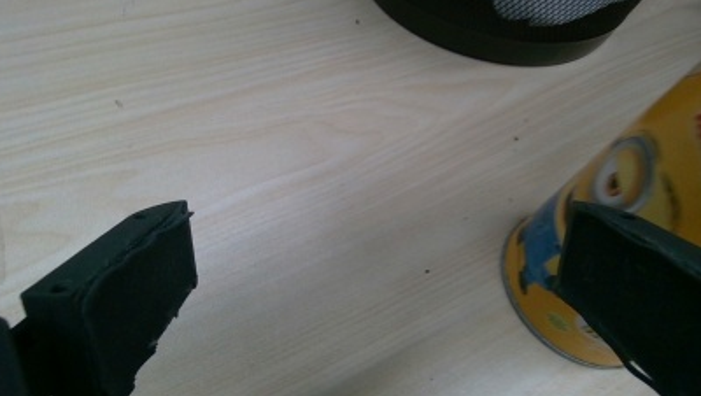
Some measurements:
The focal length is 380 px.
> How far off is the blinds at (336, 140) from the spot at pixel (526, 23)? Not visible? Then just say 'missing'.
missing
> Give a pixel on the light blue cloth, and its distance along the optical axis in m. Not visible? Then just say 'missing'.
missing
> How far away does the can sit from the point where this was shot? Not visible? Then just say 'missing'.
0.106m
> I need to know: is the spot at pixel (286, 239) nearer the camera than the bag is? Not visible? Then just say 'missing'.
missing
